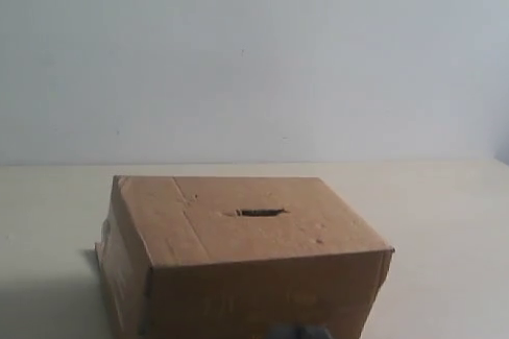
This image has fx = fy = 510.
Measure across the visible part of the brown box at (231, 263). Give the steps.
True span ≈ 22.4 cm
Endpoints: (104, 287), (379, 236)
Apparent span = sqrt((379 - 104)^2 + (287 - 236)^2) = 280 px
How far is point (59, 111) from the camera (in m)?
0.610
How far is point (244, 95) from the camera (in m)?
0.714
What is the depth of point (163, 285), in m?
0.320
